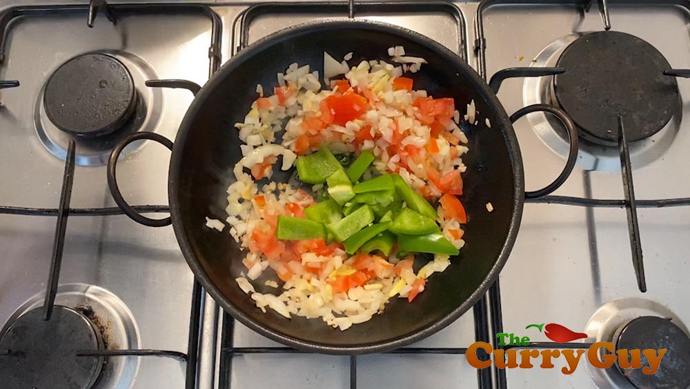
> Estimate the actual length of the diced tomato at x=346, y=107. In cm, please. Number only.
3.6
> which is nearer, the pan rim or the diced tomato at x=346, y=107
pan rim
> Give the true size of the green bell pepper slice at x=426, y=243 along its longest axis. In cm, please. Number only.
4.5
> Give an estimate of the distance between the frying pan at x=221, y=154 and the green bell pepper slice at x=426, y=243. In cm, please. Number only.
18.3
> Looking at the burner cap at x=616, y=86, how wide is it (cm)? Number only.
10.6
